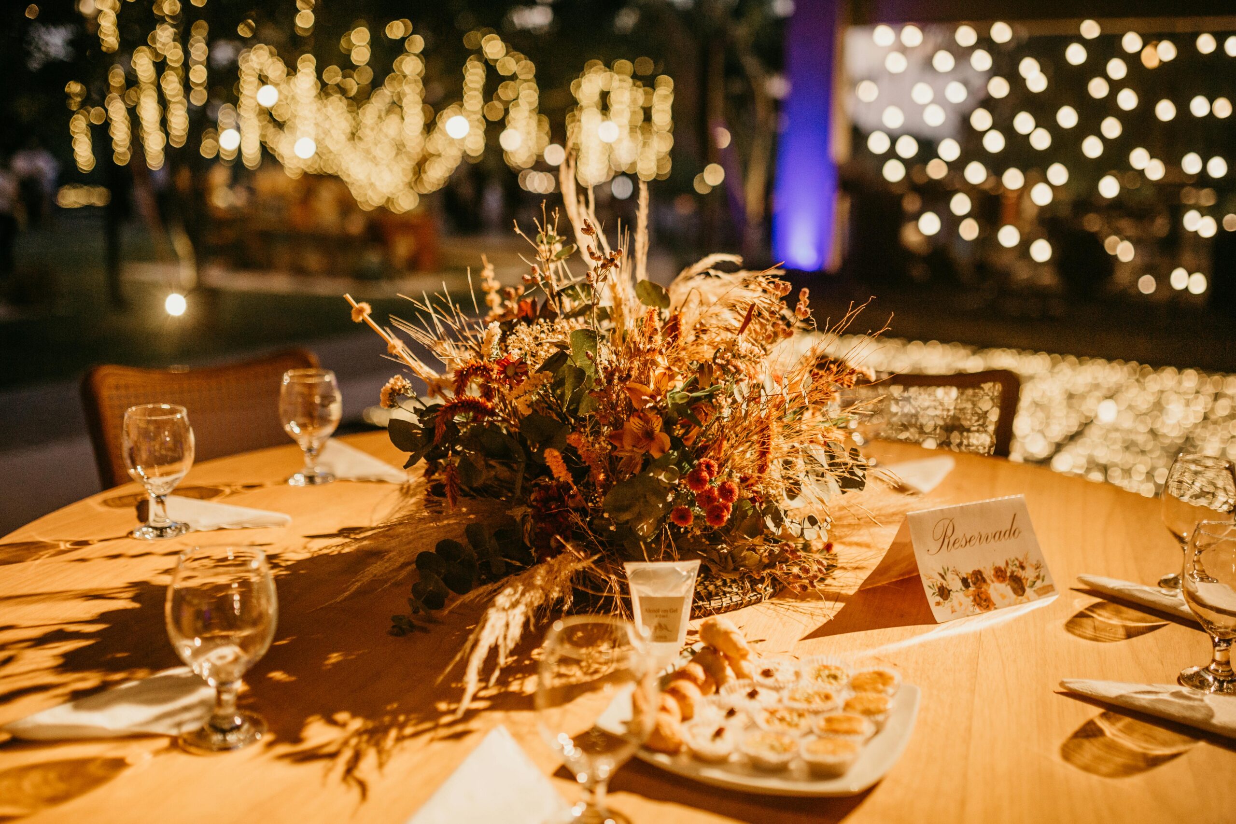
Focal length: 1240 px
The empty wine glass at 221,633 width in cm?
7.9 cm
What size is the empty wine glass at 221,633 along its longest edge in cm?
15.1 cm
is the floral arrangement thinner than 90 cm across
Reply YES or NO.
YES
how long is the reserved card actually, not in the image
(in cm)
15.8 cm
